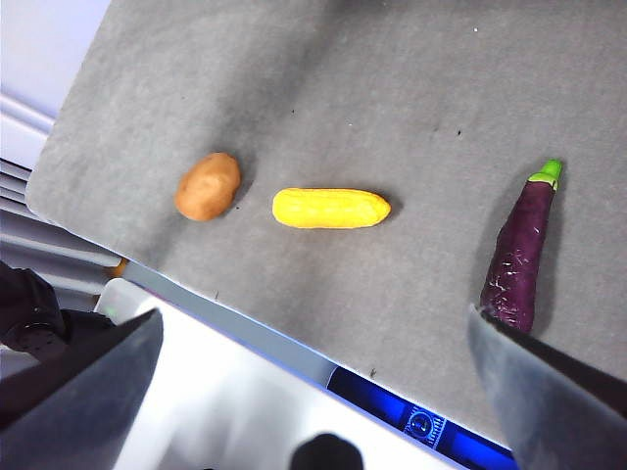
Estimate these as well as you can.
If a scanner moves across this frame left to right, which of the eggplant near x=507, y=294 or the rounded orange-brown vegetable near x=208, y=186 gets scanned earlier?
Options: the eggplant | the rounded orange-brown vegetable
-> the rounded orange-brown vegetable
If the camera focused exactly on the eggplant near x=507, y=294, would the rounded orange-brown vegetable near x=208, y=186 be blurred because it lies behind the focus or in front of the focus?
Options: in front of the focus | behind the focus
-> behind the focus
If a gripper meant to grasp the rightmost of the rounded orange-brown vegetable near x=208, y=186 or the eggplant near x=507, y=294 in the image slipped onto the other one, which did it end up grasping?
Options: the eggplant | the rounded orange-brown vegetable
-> the rounded orange-brown vegetable
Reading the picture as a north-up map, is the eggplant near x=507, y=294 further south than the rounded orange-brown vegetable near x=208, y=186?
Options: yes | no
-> yes
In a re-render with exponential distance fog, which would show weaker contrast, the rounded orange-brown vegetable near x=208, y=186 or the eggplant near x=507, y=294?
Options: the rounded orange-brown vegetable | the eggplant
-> the rounded orange-brown vegetable
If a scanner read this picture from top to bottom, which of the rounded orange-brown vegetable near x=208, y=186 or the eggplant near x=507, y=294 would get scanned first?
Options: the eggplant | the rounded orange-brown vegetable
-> the rounded orange-brown vegetable
